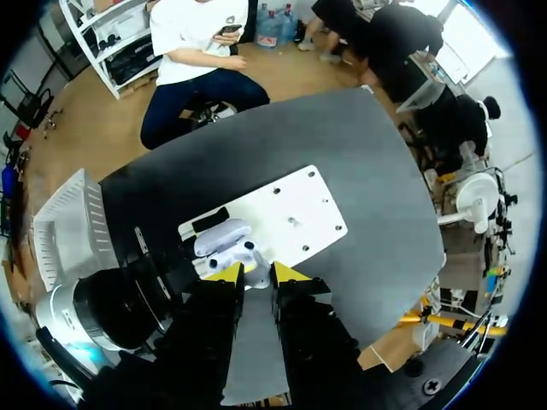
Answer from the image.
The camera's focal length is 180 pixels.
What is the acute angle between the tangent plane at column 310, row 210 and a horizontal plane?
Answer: Approx. 0 deg.
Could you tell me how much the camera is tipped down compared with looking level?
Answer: Approx. 76 deg.
